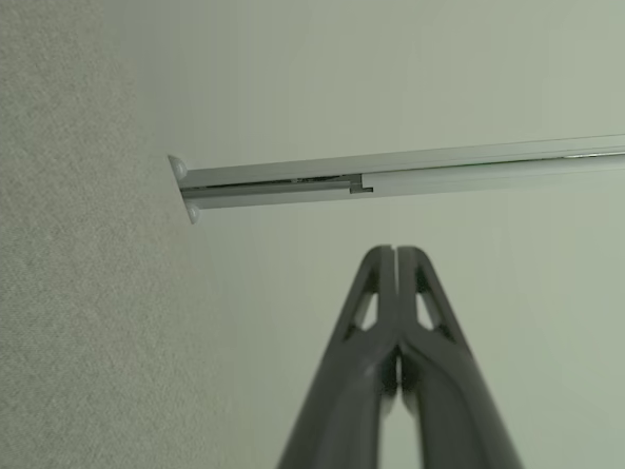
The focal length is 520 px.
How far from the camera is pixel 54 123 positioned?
0.272 m

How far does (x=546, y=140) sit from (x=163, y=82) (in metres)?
0.543

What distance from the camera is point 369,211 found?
80.2 cm

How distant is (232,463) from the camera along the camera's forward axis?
470 mm

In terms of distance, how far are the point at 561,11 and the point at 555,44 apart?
44mm

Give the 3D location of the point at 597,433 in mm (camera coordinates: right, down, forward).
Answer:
(632, 449, 1051)

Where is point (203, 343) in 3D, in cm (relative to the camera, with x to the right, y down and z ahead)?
(-8.4, 8.8, 44.1)

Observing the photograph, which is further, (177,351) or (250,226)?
(250,226)

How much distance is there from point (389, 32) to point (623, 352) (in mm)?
763

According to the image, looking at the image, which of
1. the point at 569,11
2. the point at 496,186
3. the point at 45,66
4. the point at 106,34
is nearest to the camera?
the point at 45,66

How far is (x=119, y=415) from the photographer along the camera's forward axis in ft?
0.978

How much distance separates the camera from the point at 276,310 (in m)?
0.915

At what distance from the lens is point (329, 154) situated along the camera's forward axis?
0.760m

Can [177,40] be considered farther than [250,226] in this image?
No

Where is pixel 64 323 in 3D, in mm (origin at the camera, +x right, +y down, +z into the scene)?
(-112, 41, 262)

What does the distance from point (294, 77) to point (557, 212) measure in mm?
458

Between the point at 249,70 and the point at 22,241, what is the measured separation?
0.514 m

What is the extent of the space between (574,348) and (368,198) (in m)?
0.519

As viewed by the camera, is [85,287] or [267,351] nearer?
[85,287]

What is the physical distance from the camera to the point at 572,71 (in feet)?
2.156

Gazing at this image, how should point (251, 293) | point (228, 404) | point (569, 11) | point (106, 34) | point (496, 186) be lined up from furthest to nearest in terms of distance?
1. point (251, 293)
2. point (496, 186)
3. point (569, 11)
4. point (228, 404)
5. point (106, 34)

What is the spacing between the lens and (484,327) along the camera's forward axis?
906 mm

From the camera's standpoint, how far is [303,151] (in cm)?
76.1
